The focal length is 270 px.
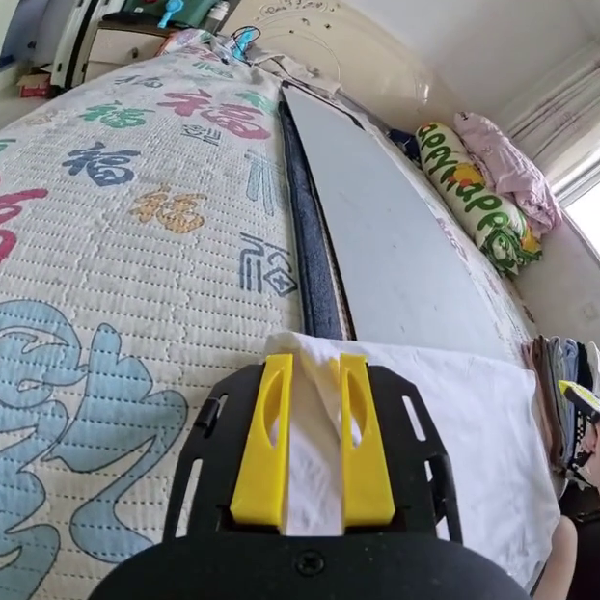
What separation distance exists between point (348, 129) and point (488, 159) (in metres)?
1.231

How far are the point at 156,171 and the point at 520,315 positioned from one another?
6.947 ft

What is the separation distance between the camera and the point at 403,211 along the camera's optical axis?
805mm

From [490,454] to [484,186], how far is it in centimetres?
196.8

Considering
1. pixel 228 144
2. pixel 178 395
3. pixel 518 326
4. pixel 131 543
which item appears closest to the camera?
pixel 131 543

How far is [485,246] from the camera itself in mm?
1698

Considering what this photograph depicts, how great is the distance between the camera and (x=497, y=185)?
154.5cm

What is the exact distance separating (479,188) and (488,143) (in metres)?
0.484

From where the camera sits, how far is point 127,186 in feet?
1.060

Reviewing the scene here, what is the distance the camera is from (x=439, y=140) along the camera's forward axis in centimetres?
203.5

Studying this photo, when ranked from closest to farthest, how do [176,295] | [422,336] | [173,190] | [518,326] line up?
[176,295] → [173,190] → [422,336] → [518,326]

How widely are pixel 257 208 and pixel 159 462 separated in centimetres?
37.0

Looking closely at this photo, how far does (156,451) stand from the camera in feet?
0.578

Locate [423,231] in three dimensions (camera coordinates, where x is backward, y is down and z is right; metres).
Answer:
(-0.805, -0.227, 0.386)

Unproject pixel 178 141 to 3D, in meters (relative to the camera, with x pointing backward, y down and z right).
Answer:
(-0.443, -0.303, -0.224)

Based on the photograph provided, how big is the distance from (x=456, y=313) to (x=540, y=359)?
751 mm

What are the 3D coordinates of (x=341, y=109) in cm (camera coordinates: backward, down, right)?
(-174.9, -141.3, 27.9)

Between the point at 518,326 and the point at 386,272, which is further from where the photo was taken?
the point at 518,326

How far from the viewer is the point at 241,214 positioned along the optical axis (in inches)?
15.39

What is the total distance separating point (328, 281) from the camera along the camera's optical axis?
0.387 metres

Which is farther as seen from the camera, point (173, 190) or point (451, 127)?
point (451, 127)

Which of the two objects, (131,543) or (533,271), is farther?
(533,271)

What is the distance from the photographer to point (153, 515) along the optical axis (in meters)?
0.143
